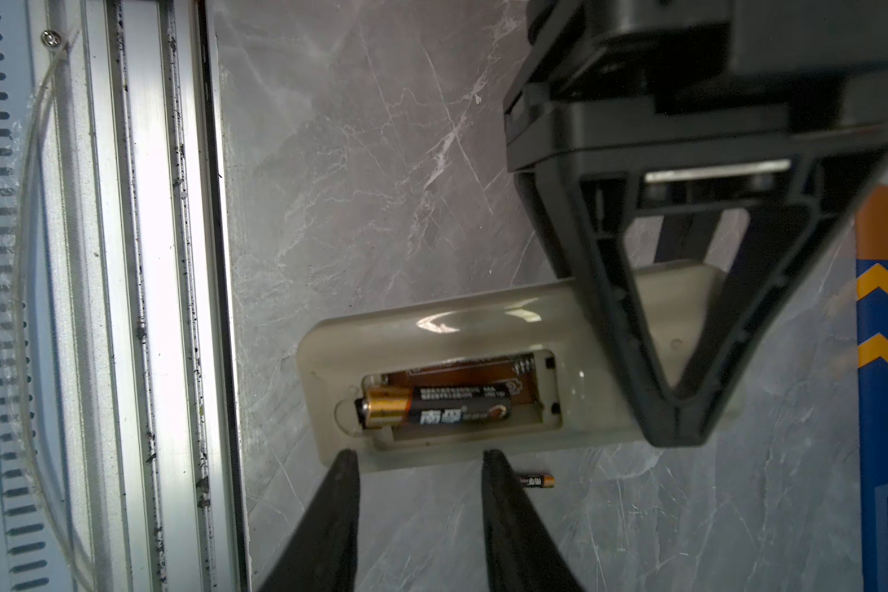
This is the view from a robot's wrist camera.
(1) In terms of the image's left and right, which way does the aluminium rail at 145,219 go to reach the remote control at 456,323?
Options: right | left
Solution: right
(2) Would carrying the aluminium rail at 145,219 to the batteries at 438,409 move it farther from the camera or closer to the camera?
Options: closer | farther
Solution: closer
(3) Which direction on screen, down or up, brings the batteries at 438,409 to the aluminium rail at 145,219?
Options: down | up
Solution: up
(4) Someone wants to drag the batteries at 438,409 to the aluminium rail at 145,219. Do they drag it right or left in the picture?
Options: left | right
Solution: left
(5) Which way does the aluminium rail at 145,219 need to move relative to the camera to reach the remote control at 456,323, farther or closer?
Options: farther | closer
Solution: closer
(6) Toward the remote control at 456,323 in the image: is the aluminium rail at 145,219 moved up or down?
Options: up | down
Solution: down
